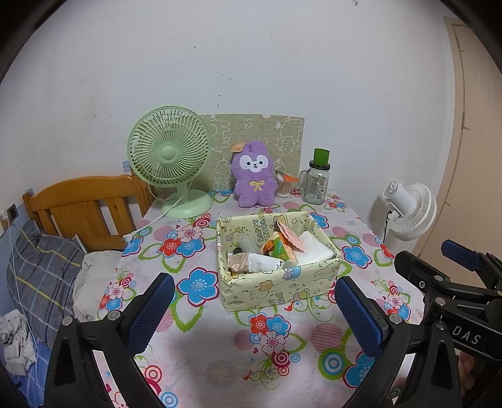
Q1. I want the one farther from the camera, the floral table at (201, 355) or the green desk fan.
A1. green desk fan

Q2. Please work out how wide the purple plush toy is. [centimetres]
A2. 13.0

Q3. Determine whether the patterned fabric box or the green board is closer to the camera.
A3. patterned fabric box

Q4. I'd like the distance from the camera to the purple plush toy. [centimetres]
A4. 58.9

